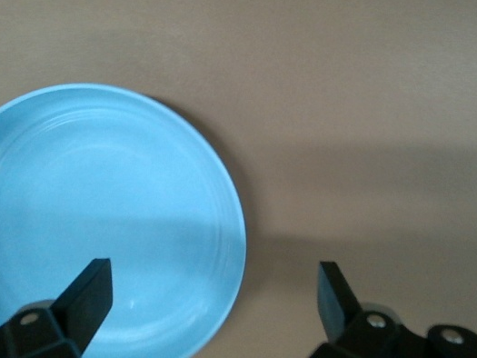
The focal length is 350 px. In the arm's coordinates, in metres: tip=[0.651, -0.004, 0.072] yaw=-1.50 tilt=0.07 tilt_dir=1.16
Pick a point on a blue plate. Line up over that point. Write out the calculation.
Blue plate: pixel (94, 213)
Going straight down, the gripper lands at: (229, 227)
Offset right in the image ≈ -0.093 m
Offset up in the image ≈ 0.007 m
Image right, in the arm's axes = (cos(yaw), sin(yaw)) = (cos(-1.50), sin(-1.50)) = (0.071, -0.997)
Image up, in the arm's axes = (-sin(yaw), cos(yaw)) = (0.997, 0.071)
Move = offset right * image right + offset up * image up = -0.093 * (0.071, -0.997) + 0.007 * (0.997, 0.071) = (0.000, 0.093) m
Goal = tip + move = (0.651, -0.004) + (0.000, 0.093) = (0.651, 0.089) m
Length of the move = sqrt(0.000^2 + 0.093^2) = 0.093 m
Lined up before moving (within 0.02 m)? 0.093 >= 0.02, so no
